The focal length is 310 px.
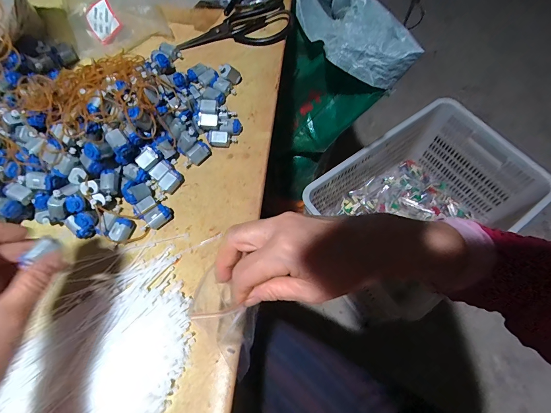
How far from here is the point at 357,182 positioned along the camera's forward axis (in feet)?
3.527

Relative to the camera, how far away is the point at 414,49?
1.548ft

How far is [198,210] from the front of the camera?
1.189 ft

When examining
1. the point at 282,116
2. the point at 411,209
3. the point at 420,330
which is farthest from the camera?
the point at 411,209

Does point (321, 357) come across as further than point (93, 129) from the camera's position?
Yes

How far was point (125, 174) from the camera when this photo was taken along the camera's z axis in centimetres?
36.7

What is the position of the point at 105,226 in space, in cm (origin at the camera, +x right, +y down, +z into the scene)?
(-19.0, 2.2, 34.3)

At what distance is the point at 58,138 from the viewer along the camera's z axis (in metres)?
0.337

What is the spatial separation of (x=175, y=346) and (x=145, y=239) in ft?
0.403

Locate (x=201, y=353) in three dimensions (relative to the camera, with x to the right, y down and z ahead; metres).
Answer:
(-0.072, 0.143, 0.298)

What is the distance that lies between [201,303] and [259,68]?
333mm

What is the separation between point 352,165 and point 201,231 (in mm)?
753

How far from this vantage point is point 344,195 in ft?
3.508

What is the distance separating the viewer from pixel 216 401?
0.282 metres

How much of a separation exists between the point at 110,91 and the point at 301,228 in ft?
0.901

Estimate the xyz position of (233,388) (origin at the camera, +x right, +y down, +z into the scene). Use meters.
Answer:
(-0.040, 0.171, 0.289)

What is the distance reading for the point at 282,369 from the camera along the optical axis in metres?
0.468

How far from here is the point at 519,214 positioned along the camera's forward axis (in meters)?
0.921

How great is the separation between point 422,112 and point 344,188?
14.42 inches

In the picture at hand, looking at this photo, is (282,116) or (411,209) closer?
(282,116)

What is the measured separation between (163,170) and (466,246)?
0.324m

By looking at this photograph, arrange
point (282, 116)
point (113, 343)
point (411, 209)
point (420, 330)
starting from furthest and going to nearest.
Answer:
point (411, 209) > point (420, 330) > point (282, 116) > point (113, 343)
